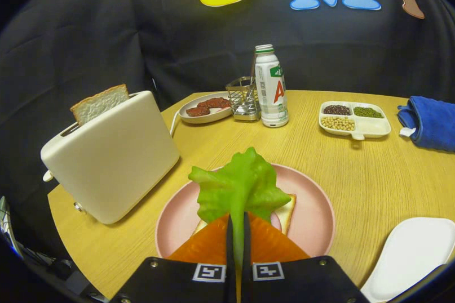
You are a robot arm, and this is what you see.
| grip width for the white bottle (centimeters) | 6 |
| the pink plate vs the white toaster nearer | pink plate |
